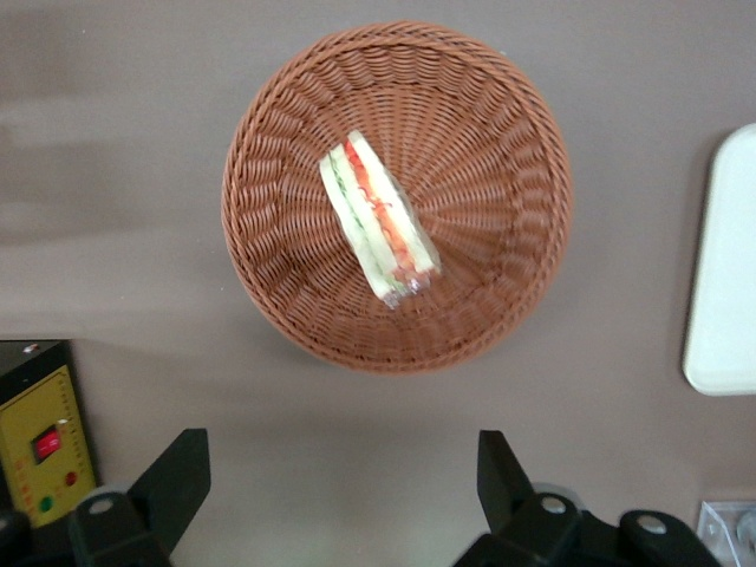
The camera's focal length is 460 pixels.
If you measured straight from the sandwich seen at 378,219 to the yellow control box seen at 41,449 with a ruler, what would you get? 397 millimetres
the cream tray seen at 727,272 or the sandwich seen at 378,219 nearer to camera the sandwich
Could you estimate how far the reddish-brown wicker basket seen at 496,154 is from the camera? 409 millimetres
